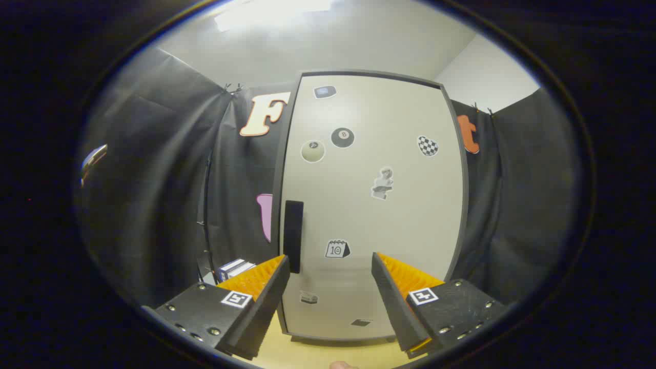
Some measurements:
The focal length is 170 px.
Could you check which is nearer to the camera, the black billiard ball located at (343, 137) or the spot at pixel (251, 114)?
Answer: the black billiard ball located at (343, 137)
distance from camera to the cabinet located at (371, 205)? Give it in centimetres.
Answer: 22.7 cm
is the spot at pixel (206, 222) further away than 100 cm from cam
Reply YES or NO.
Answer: NO
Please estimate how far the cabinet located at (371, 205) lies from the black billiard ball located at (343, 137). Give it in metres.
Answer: 0.122 m
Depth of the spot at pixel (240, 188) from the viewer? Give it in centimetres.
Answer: 70.8 cm
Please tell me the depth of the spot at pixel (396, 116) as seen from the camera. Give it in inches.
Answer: 9.3 in
